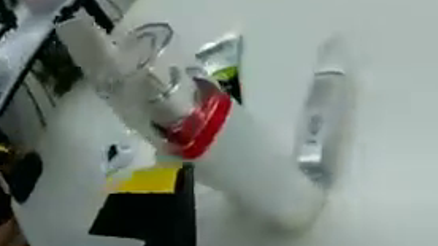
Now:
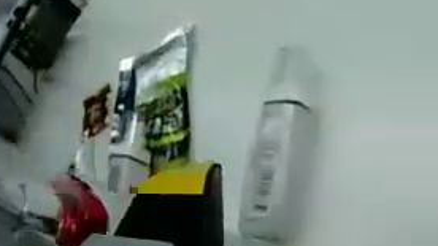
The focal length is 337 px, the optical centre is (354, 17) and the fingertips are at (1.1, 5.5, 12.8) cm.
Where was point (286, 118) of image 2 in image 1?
[332, 86]
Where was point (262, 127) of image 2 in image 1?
[310, 95]
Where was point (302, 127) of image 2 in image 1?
[342, 94]
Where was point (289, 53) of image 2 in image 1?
[332, 42]
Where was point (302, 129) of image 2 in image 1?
[342, 96]
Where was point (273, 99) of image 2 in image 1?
[321, 71]
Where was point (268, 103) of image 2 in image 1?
[317, 74]
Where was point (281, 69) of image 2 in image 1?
[325, 55]
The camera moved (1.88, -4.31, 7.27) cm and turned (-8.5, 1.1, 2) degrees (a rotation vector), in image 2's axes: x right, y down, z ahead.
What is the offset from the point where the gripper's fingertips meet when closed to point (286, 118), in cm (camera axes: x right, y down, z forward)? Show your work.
Same point in image 1: (332, 86)
Lens distortion: small
Corrected for the turn = (332, 86) rotated by (8.5, -1.1, -2) degrees = (327, 36)
Parallax in y = 36 - 118 = -82 px
Pixels from centre = 36 - 17 = 19 px
Depth = (focal length · move down - pixels from centre · move ahead) / parallax = (337 · (-4.31) - 19 · 7.27) / (-82) = (-1452.47 - 138.13) / (-82) = -1590.6 / (-82) = 19.4 cm
Right of the camera ≈ -4.1 cm
Down from the camera ≈ 6.1 cm
Offset = (right, down, depth) - fingertips = (-4.1, 6.1, 19.4) - (1.1, 5.5, 12.8) = (-5.2, 0.6, 6.6) cm
Between the fingers? no
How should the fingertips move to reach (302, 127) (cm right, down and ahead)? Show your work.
Same point in image 1: (342, 94)
Lens distortion: small
Corrected for the turn = (342, 94) rotated by (8.5, -1.1, -2) degrees = (338, 43)
Parallax in y = 43 - 127 = -84 px
Pixels from centre = 43 - 17 = 26 px
Depth = (focal length · move down - pixels from centre · move ahead) / parallax = (337 · (-4.31) - 26 · 7.27) / (-84) = (-1452.47 - 189.02) / (-84) = -1641.49 / (-84) = 19.5 cm
Right of the camera ≈ -3.1 cm
Down from the camera ≈ 6.7 cm
Offset = (right, down, depth) - fingertips = (-3.1, 6.7, 19.5) - (1.1, 5.5, 12.8) = (-4.2, 1.2, 6.7) cm
Between the fingers? no
